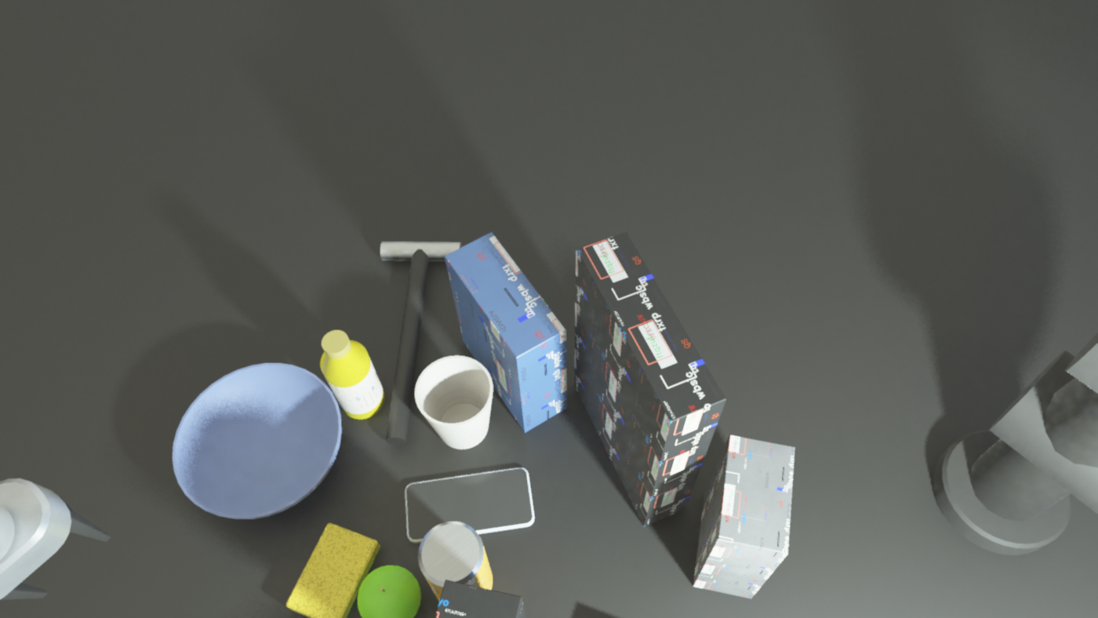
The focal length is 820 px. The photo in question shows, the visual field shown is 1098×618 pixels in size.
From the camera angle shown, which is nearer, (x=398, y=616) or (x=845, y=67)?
(x=398, y=616)

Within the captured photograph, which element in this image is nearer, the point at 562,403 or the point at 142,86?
the point at 562,403

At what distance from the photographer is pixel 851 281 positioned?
1.131 meters

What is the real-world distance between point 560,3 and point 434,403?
2.656 feet

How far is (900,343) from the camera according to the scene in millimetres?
1078

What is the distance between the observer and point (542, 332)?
0.872m

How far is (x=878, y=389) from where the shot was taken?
1044mm

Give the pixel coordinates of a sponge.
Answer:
[334, 574]

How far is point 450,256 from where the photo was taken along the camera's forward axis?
3.041ft

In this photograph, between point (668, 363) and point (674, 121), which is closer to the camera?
point (668, 363)

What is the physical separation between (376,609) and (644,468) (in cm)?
31.6

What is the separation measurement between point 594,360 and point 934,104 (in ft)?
2.589

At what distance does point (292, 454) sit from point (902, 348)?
2.583ft

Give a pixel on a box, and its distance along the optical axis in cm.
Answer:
[510,330], 87.4 cm

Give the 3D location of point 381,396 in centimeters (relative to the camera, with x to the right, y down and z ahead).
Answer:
(-21.0, 11.0, 103.4)

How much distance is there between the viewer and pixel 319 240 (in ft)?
3.892

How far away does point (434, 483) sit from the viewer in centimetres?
98.1

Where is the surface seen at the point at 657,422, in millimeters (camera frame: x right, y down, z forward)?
(98, 103, 745)

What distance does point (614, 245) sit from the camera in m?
0.806
